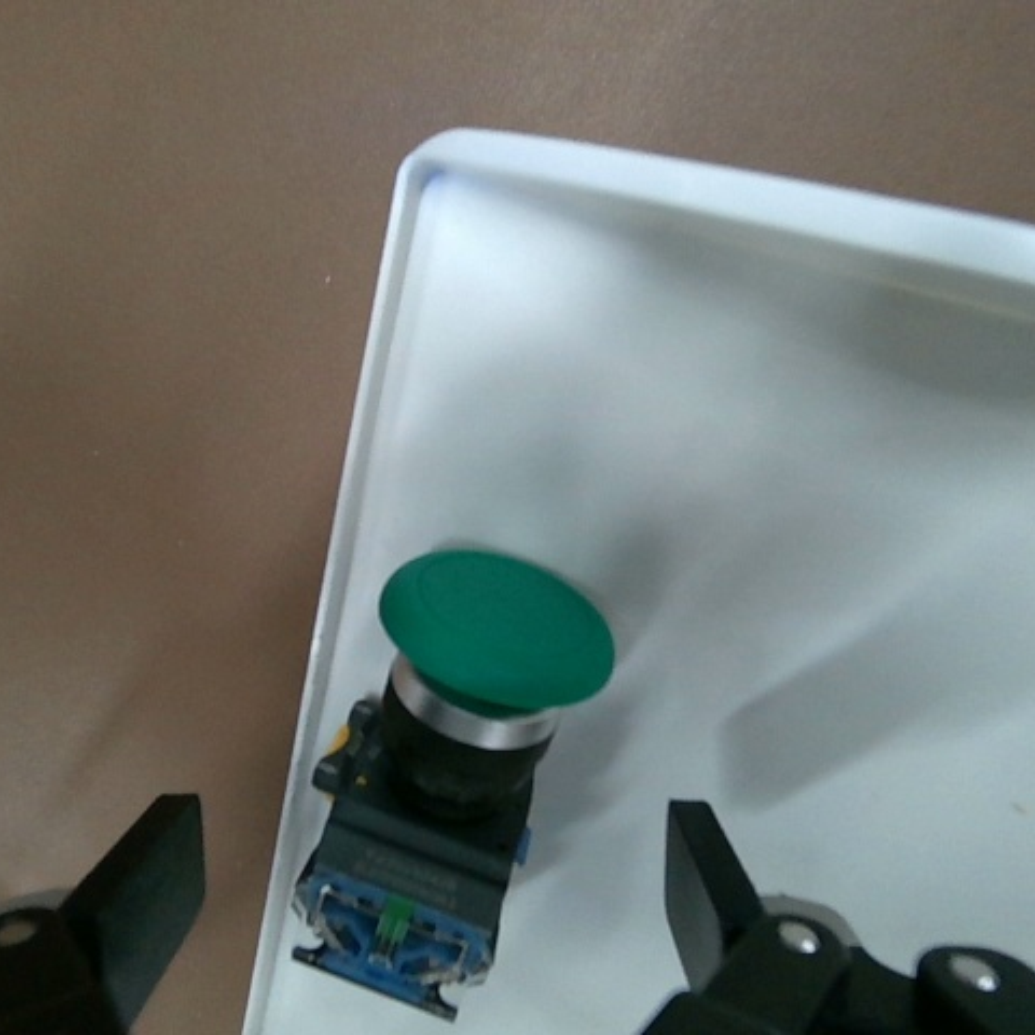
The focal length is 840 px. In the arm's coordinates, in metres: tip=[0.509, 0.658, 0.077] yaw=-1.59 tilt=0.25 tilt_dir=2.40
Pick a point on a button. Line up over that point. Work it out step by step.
Button: pixel (477, 712)
Spot straight below the gripper: (442, 822)
Offset right in the picture: about 0.008 m
Offset up in the picture: about 0.024 m
Picture right, in the arm's axes = (cos(yaw), sin(yaw)) = (cos(-1.59), sin(-1.59)) = (-0.019, -1.000)
Picture up, in the arm's axes = (-sin(yaw), cos(yaw)) = (1.000, -0.019)
Move = offset right * picture right + offset up * picture up = 0.008 * (-0.019, -1.000) + 0.024 * (1.000, -0.019) = (0.024, -0.008) m
Goal = tip + move = (0.509, 0.658) + (0.024, -0.008) = (0.533, 0.650) m
Length of the move = sqrt(0.024^2 + (-0.008)^2) = 0.025 m
Lined up before the move (within 0.02 m)? 0.025 >= 0.02, so no
